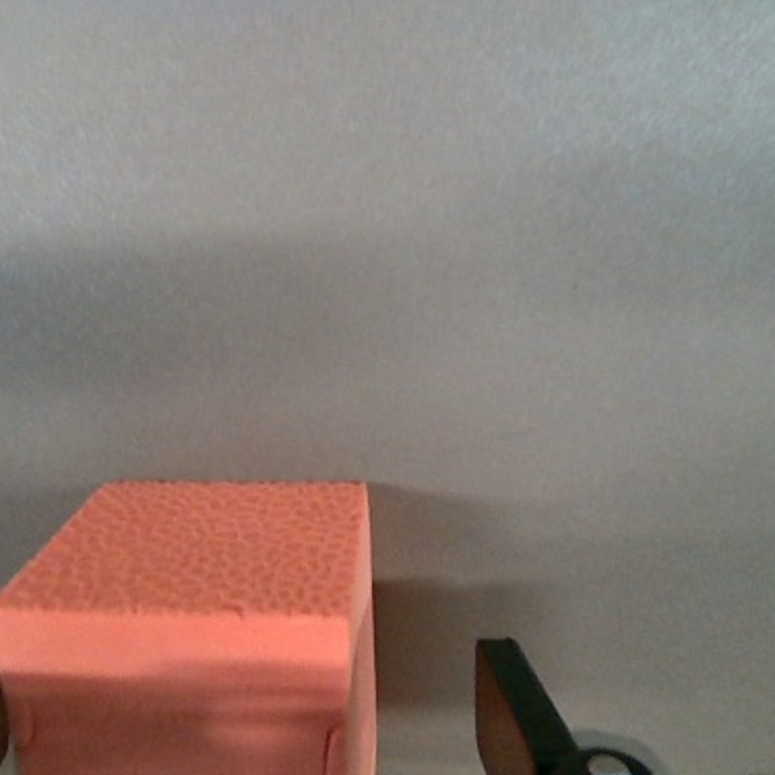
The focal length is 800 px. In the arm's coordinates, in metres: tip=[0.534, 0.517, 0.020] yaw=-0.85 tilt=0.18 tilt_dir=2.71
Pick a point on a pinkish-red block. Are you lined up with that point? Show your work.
Pinkish-red block: pixel (180, 643)
Spot straight below the gripper: (241, 653)
Error right in the picture ≈ -0.001 m
Error up in the picture ≈ 0.023 m
Picture right, in the arm's axes = (cos(yaw), sin(yaw)) = (cos(-0.85), sin(-0.85)) = (0.660, -0.751)
Picture up, in the arm's axes = (-sin(yaw), cos(yaw)) = (0.751, 0.660)
Move = error right × picture right + error up × picture up = -0.001 × (0.660, -0.751) + 0.023 × (0.751, 0.660) = (0.017, 0.016) m
Target = tip + move = (0.534, 0.517) + (0.017, 0.016) = (0.551, 0.533) m
Length of the move = √(0.017² + 0.016²) = 0.023 m
Lined up (within 0.02 m)? 0.023 ≥ 0.02, so no
